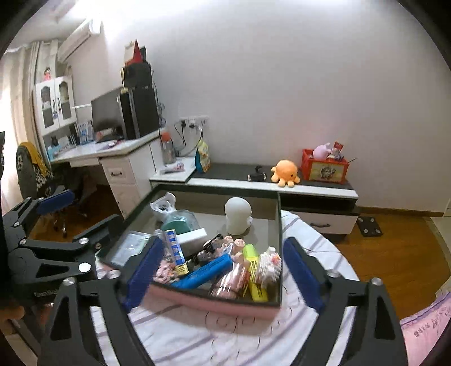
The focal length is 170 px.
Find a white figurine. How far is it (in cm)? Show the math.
Pixel: (238, 211)
Edge pixels: (226, 217), (251, 214)
Apparent span = √((251 − 226)² + (217 − 214)²) = 25 px
Physical span ≈ 4.4 cm
Distance = focal length × physical span ÷ apparent span = 170 × 4.4 ÷ 25 = 29.9 cm
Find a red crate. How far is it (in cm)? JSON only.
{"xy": [332, 171], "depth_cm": 99.6}
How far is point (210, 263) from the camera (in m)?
0.216
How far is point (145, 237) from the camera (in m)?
0.276
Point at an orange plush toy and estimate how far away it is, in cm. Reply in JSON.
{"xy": [285, 171], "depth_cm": 101.1}
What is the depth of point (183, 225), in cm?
28.0
